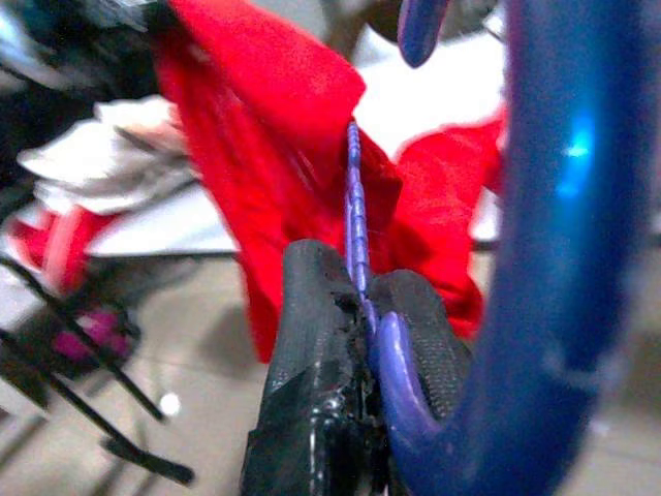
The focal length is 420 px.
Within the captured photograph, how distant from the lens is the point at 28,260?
24.82 inches

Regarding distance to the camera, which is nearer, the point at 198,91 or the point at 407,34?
the point at 407,34

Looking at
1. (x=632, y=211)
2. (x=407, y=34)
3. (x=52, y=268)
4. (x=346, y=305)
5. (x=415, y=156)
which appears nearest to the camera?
(x=632, y=211)

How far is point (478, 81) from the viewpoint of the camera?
0.575m

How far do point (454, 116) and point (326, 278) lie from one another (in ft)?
1.626

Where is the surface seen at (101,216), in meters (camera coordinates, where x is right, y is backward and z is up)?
(-0.378, -0.676, 0.045)

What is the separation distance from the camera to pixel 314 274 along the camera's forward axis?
0.077 meters

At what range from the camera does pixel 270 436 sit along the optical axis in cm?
5.5

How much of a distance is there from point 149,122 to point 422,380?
66.2 centimetres

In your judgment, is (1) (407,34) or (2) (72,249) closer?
(1) (407,34)

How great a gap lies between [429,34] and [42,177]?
28.34 inches

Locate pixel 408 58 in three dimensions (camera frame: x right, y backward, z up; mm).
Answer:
(23, -126, 57)

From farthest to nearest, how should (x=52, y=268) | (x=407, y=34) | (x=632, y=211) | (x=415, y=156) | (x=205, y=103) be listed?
(x=52, y=268)
(x=415, y=156)
(x=205, y=103)
(x=407, y=34)
(x=632, y=211)

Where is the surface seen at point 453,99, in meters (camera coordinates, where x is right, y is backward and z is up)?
(0.166, -0.558, 0.195)

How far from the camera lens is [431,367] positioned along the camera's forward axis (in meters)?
0.060

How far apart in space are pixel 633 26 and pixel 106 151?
727 mm

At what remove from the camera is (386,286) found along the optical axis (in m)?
0.080

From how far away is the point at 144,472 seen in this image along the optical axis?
108.2 centimetres

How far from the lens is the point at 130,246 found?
594mm

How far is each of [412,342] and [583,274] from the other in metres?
0.026

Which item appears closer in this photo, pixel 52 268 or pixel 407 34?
pixel 407 34

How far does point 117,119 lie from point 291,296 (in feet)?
2.141

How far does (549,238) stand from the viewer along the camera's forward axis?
0.049 metres
